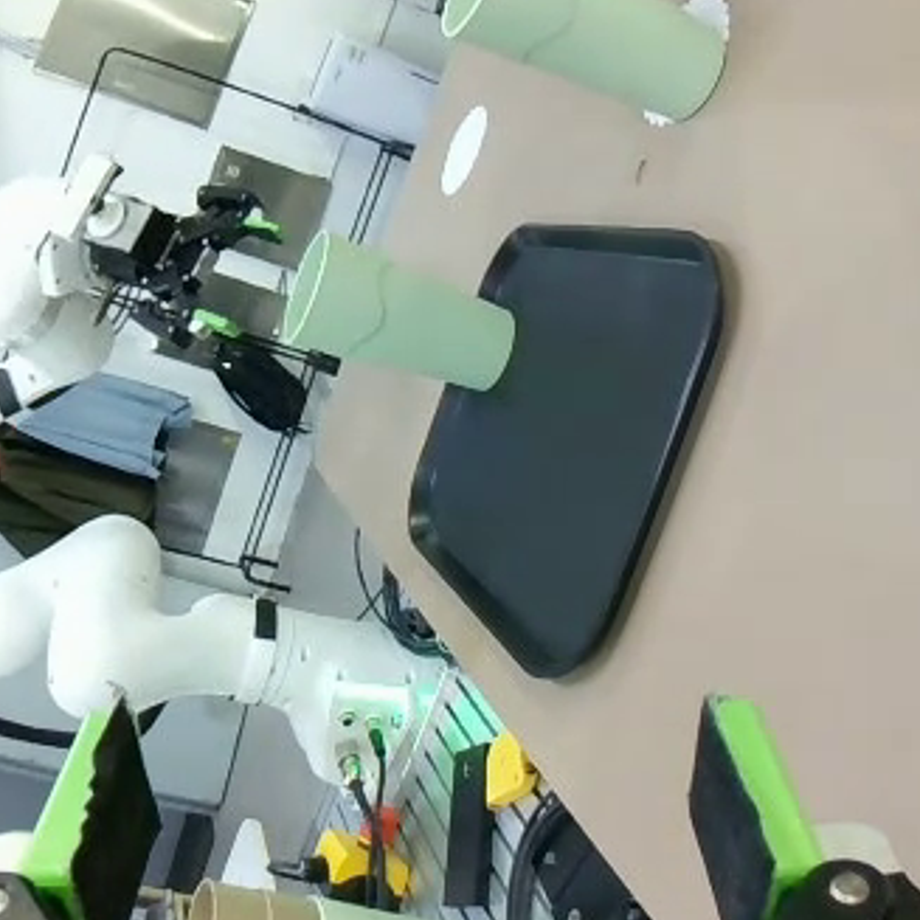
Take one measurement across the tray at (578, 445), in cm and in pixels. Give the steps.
Physical span ≈ 26.4 cm
Edges: (491, 631), (635, 229)
Span in the image = √((635 - 491)² + (631 - 229)²) = 427 px
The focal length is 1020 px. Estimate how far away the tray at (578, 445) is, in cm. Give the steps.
Depth = focal length × physical span / span in the image = 1020 × 26.4 / 427 = 63.1 cm
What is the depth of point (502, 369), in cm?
75.6
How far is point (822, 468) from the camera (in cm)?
41.2
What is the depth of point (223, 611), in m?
1.031
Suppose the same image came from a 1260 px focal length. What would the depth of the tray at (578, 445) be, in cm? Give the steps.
Depth = focal length × physical span / span in the image = 1260 × 26.4 / 427 = 77.9 cm
